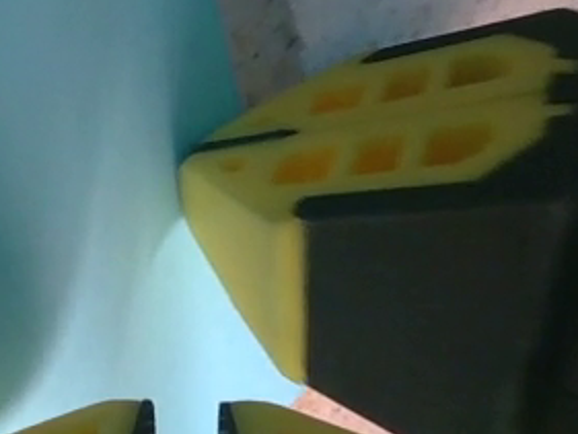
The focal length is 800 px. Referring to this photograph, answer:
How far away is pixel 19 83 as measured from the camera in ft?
0.379

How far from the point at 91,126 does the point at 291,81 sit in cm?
4.7

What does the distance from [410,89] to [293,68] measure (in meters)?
0.031

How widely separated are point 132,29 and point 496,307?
69 millimetres

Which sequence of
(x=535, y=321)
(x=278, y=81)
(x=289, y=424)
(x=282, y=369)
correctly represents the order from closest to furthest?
(x=289, y=424), (x=535, y=321), (x=282, y=369), (x=278, y=81)

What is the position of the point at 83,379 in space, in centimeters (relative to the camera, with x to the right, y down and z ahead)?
(-3.8, 3.0, 14.6)

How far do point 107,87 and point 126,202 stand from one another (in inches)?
0.86

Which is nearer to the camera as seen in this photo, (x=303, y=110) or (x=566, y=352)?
(x=566, y=352)

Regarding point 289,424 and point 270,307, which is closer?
point 289,424

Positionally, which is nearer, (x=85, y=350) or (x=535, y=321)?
(x=535, y=321)

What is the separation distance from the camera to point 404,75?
0.138 m

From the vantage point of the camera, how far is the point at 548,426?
129 millimetres

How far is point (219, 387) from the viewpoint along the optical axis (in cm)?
17.7

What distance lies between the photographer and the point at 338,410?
0.218 m

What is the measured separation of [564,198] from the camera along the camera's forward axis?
9.9cm

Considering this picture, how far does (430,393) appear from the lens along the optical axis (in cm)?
12.6

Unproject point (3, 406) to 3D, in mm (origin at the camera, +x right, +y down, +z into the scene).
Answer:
(-49, 32, 134)

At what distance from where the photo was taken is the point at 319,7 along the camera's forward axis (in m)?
0.159

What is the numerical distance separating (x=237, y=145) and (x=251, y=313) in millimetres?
29

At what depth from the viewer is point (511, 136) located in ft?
0.367

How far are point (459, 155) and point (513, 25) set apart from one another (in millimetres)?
32

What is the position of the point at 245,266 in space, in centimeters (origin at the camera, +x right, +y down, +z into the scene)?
(-0.7, 0.8, 13.1)

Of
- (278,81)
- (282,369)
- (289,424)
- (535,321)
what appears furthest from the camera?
(278,81)
